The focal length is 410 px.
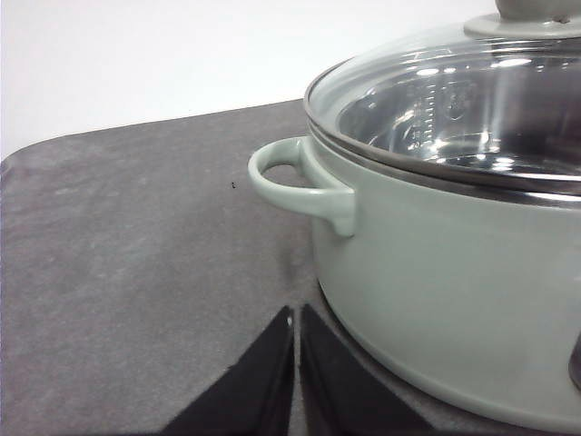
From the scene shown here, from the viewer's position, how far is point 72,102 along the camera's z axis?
677mm

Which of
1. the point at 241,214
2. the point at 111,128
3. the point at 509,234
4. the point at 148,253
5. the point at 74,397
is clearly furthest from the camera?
the point at 111,128

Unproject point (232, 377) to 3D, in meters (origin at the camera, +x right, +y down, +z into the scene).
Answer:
(-0.014, 0.033, 0.085)

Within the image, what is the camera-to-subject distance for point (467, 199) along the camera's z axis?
0.142 meters

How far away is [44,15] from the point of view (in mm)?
611

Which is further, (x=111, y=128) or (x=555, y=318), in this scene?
(x=111, y=128)

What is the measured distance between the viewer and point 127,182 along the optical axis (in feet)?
1.696

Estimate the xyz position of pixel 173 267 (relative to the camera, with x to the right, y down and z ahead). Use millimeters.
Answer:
(-111, 43, 357)

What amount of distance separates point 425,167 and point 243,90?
23.97 inches

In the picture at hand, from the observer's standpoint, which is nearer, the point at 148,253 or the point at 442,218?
the point at 442,218

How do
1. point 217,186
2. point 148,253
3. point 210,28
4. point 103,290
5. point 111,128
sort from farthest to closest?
point 111,128 → point 210,28 → point 217,186 → point 148,253 → point 103,290

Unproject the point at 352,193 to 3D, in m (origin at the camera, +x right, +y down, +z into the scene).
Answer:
(0.022, -0.011, 0.180)

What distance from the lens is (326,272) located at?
9.61 inches

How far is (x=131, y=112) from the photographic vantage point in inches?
27.46

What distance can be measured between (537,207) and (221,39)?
63.3 centimetres

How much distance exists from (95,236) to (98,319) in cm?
12.9

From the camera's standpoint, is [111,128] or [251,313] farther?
[111,128]

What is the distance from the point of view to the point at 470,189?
14.1cm

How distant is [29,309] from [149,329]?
4.48 inches

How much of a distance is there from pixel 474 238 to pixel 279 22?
612 millimetres

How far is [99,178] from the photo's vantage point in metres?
0.536

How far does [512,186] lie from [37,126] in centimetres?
76.5

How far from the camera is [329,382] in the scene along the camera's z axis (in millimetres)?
83
